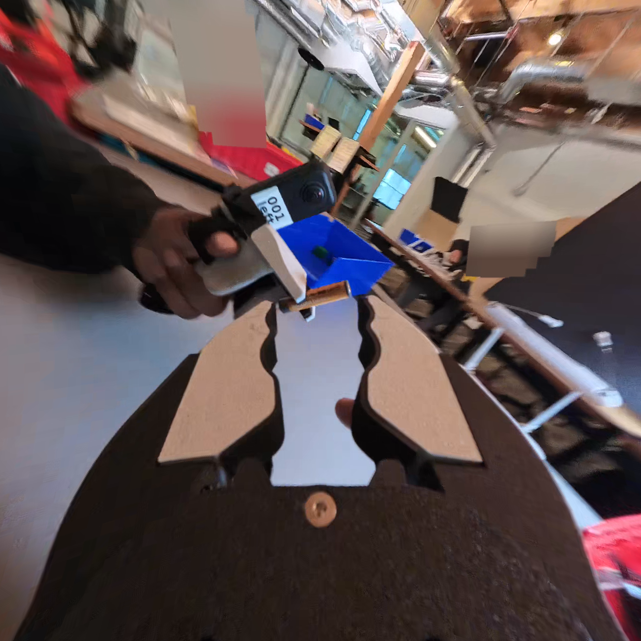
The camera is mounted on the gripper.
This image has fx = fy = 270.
| distance pixel [262, 332] to the battery at [322, 294] | 6 cm |
| the battery at [322, 294] depth from viewpoint | 15 cm |
| pixel [609, 152] ↔ pixel [494, 367] distance | 328 cm |
| sensor-to-pixel [494, 367] distance | 314 cm |
| lens-to-pixel [180, 577] distance | 4 cm |
